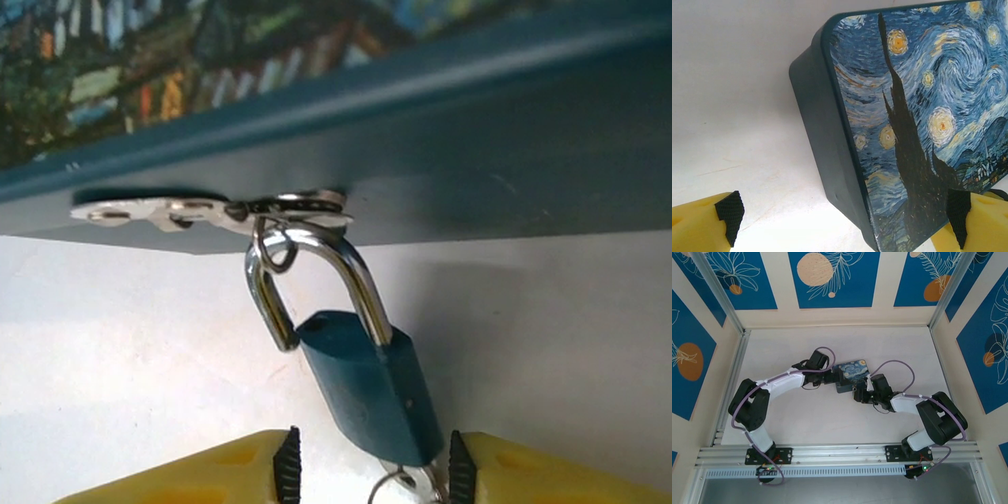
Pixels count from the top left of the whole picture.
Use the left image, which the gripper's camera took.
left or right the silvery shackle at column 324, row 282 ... Left.
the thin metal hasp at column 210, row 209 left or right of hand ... Left.
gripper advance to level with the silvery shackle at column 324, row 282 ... 4 centimetres.
